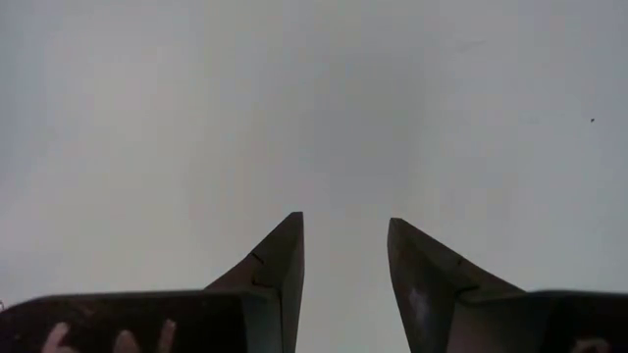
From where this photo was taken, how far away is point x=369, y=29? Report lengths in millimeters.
About 162 millimeters.
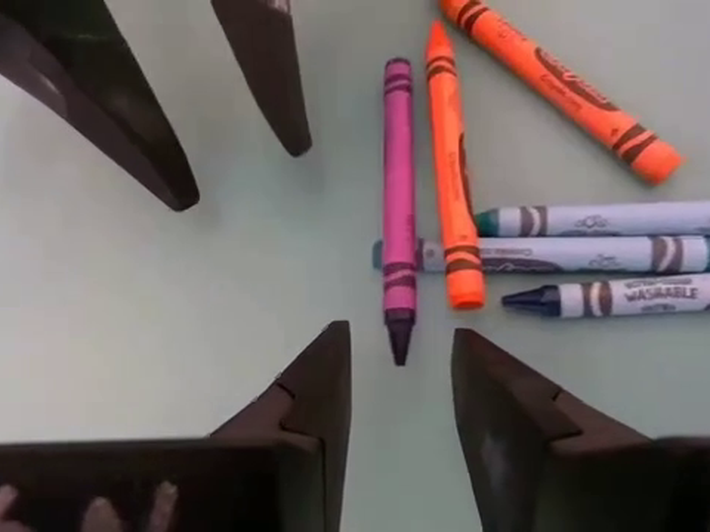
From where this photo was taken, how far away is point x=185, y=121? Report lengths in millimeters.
About 173 millimeters.
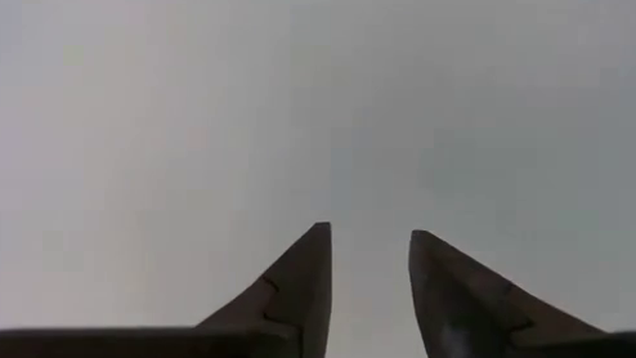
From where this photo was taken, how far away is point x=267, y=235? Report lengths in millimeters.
About 151 millimeters.
